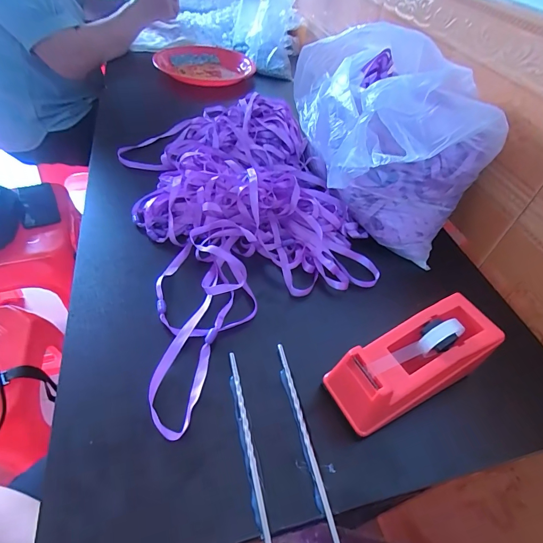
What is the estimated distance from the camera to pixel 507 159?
0.45 metres

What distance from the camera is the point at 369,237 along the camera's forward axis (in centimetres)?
49.3

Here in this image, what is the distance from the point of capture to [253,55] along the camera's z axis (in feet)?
3.13

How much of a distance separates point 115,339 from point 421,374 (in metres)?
0.28

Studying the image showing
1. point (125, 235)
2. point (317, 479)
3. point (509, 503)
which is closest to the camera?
point (317, 479)

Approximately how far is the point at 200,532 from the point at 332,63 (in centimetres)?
57.1

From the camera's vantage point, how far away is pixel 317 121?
0.47m

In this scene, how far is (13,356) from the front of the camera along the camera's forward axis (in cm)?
61.2

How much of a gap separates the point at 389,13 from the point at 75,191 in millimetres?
1518

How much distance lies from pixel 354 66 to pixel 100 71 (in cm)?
75.3

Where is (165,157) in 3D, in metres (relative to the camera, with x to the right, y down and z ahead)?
(-0.165, -0.177, 0.557)

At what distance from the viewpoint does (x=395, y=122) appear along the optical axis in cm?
38.0

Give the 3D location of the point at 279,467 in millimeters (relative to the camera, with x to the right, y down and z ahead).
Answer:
(6, 155, 284)

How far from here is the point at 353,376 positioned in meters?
0.29

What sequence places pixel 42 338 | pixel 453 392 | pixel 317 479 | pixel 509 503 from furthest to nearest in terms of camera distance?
1. pixel 42 338
2. pixel 509 503
3. pixel 453 392
4. pixel 317 479

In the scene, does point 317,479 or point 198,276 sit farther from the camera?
point 198,276

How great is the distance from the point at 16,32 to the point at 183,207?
2.404 ft

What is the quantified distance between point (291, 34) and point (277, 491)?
113.0 cm

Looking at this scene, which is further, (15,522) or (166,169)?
(166,169)

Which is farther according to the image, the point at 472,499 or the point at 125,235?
the point at 472,499

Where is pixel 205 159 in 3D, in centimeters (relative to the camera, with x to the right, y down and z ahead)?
(-9.4, -16.0, 51.2)

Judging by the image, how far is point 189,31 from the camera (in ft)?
3.63

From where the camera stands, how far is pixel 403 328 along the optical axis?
1.057 feet
